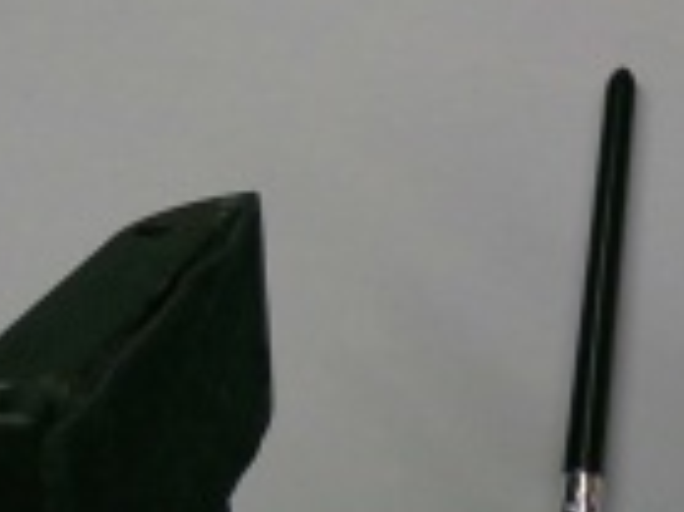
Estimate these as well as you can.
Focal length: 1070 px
<question>I want to know how far the spot at (x=145, y=386) is from the camera.
1: 7.9 centimetres 2: 2.2 centimetres 3: 4.1 centimetres 4: 1.1 centimetres</question>
<answer>1: 7.9 centimetres</answer>
<question>I want to know how far the brush at (x=588, y=386) is from the camera.
1: 11.0 centimetres 2: 35.1 centimetres 3: 62.6 centimetres 4: 19.6 centimetres</question>
<answer>4: 19.6 centimetres</answer>
<question>I want to know how far the spot at (x=607, y=189) is from the camera.
1: 14.7 centimetres 2: 22.2 centimetres</question>
<answer>2: 22.2 centimetres</answer>
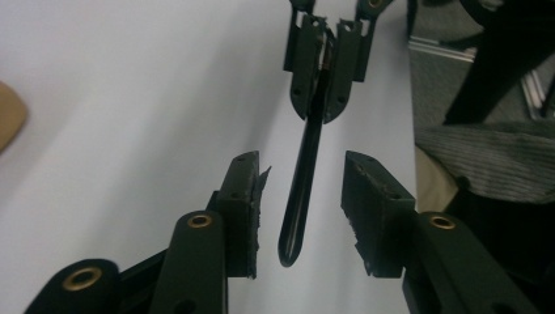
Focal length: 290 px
<question>I want to know how far the spot at (x=538, y=198) is from the camera.
1: 10.3 centimetres 2: 40.3 centimetres 3: 25.6 centimetres 4: 16.2 centimetres</question>
<answer>3: 25.6 centimetres</answer>
<question>I want to know how far the spot at (x=427, y=173) is from the camera.
1: 7.2 centimetres 2: 72.2 centimetres 3: 15.5 centimetres 4: 33.4 centimetres</question>
<answer>4: 33.4 centimetres</answer>
<question>I want to know how far the spot at (x=148, y=114) is from the camera.
1: 41.8 centimetres 2: 23.6 centimetres 3: 74.0 centimetres</question>
<answer>2: 23.6 centimetres</answer>
